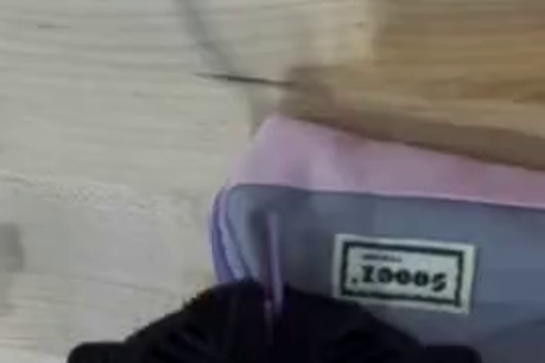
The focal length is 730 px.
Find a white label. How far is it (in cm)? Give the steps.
Pixel: (411, 274)
Endpoints: (333, 265), (473, 279)
Span in the image = √((473 - 333)² + (279 - 265)²) = 141 px
True span ≈ 4.1 cm
Depth = focal length × true span / span in the image = 730 × 4.1 / 141 = 21.2 cm
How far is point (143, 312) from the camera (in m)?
0.300
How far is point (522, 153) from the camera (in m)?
0.235
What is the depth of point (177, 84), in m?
0.244
